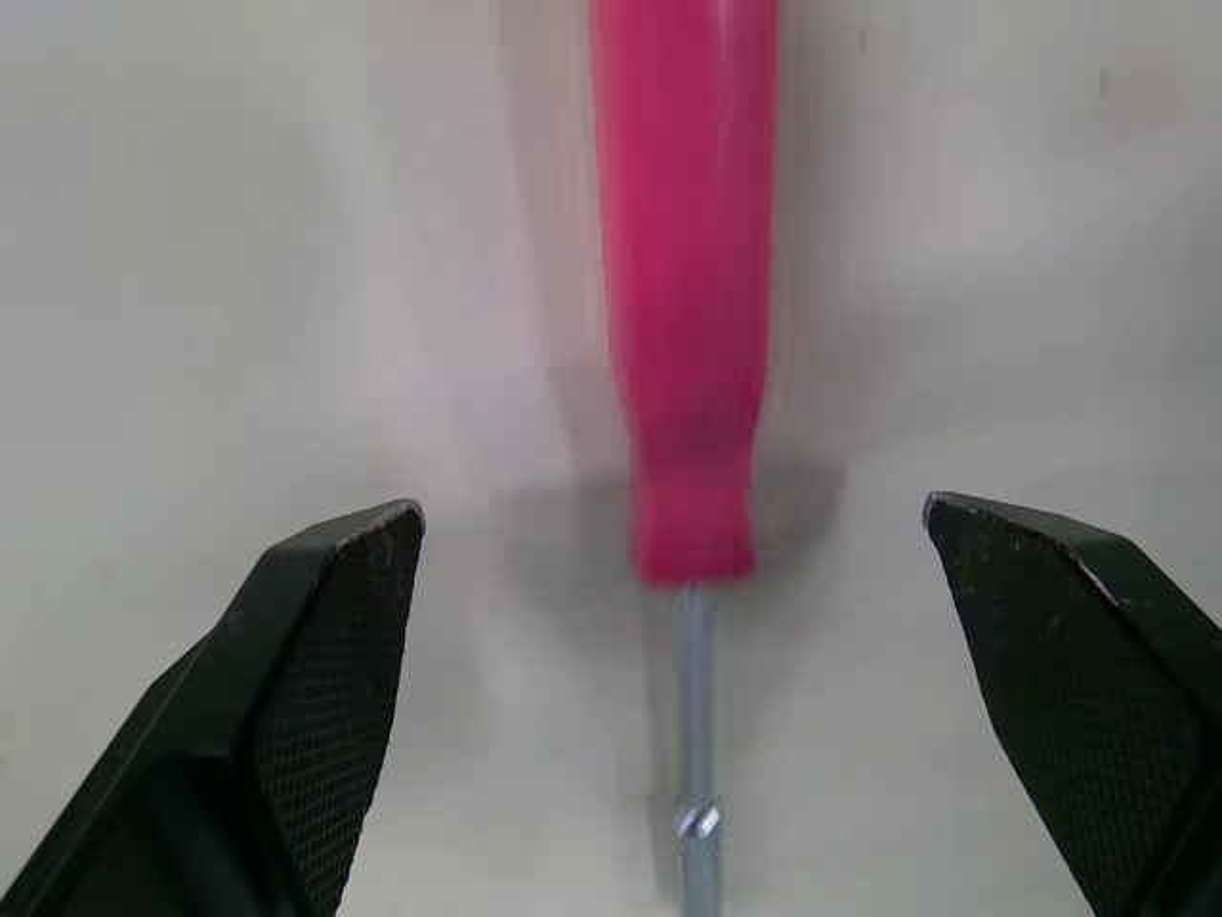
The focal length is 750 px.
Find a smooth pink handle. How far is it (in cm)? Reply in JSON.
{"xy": [684, 67], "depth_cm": 7.9}
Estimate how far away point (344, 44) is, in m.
0.088
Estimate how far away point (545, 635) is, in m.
0.119
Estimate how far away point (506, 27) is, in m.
0.087
